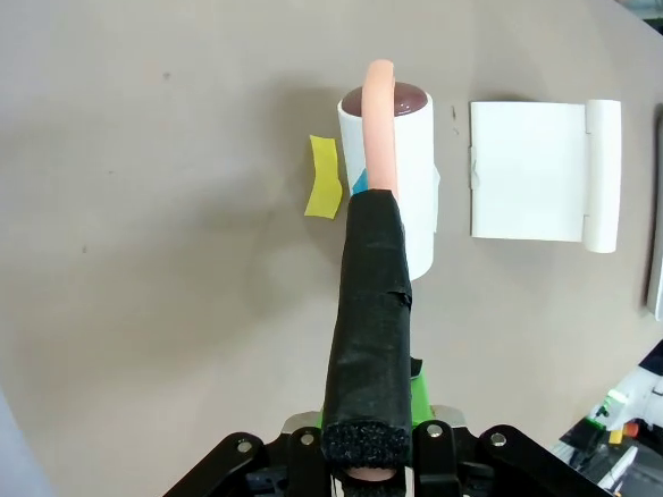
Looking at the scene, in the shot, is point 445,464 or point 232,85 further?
point 232,85

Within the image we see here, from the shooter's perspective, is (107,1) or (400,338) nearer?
(400,338)

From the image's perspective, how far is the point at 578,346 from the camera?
0.438m

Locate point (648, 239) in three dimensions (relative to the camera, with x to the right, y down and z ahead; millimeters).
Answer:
(484, -15, 500)

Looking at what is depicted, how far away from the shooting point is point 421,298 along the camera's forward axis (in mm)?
293

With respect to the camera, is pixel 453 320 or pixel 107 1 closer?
pixel 107 1

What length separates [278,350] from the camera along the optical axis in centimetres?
24.8

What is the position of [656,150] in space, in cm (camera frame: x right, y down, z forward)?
(48.7, -15.0, 47.1)

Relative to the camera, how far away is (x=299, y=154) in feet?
0.750

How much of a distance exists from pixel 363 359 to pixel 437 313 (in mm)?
216

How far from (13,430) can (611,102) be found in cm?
43.1

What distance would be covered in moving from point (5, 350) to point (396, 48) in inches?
11.66

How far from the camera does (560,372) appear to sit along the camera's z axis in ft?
1.404

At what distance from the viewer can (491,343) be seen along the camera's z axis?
345mm

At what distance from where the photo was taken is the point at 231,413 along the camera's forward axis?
241 millimetres

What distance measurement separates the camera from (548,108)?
0.252 m

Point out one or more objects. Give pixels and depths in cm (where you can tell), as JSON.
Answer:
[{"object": "blue paper scrap", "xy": [360, 180]}, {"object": "yellow scrap", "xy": [324, 177], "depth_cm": 23.6}, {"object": "white roller", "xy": [414, 169], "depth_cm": 18.1}]

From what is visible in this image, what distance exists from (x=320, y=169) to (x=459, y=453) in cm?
17.5
